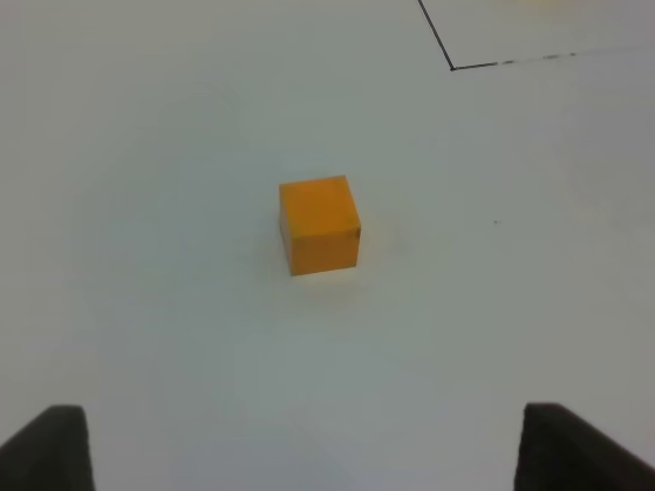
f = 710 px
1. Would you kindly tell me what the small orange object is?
It is a plain cube-shaped block.
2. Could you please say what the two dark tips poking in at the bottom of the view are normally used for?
They appear to be gripper fingers, which are normally used for grasping and holding things.
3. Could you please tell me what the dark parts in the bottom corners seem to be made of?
They seem to be made of black rubber or plastic.
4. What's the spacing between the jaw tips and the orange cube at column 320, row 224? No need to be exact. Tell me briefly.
The separation between the fingertips and the orange cube at column 320, row 224 measures 0.28 meters.
